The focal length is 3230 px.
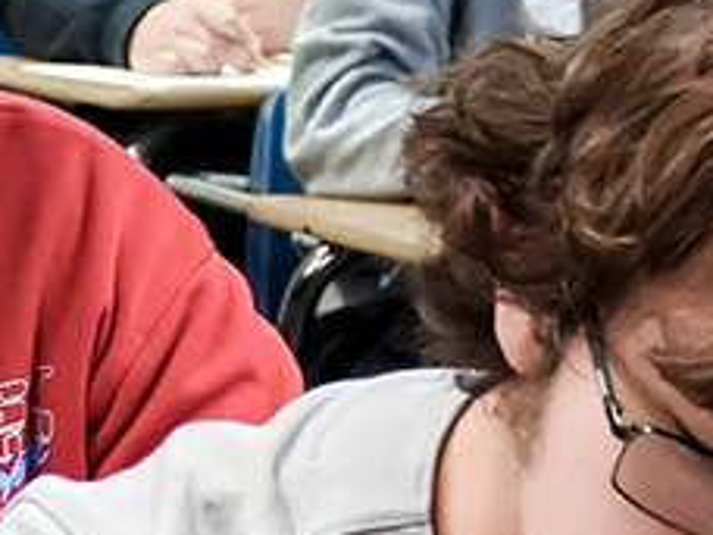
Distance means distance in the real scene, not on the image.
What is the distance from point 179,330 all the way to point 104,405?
58 millimetres

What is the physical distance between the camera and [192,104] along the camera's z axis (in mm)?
3846

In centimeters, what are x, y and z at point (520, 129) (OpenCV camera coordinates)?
(5, -4, 106)

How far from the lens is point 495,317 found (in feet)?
3.54

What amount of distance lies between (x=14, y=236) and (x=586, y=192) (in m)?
0.74

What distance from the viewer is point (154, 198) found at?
1.75m

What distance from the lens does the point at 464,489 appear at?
3.58 feet

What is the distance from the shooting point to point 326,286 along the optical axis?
3.37 m

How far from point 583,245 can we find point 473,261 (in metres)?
0.09

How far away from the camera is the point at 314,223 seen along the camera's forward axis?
10.2ft

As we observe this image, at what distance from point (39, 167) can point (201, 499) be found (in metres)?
0.65

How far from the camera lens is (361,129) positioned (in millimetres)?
3306

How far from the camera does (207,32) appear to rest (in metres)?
3.99

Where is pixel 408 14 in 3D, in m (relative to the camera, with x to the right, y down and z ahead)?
(0.05, -0.27, 3.46)

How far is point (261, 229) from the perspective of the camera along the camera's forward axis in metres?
3.65

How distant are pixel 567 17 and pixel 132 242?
25.6 inches

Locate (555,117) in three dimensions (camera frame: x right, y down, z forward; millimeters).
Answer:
(63, -48, 1034)
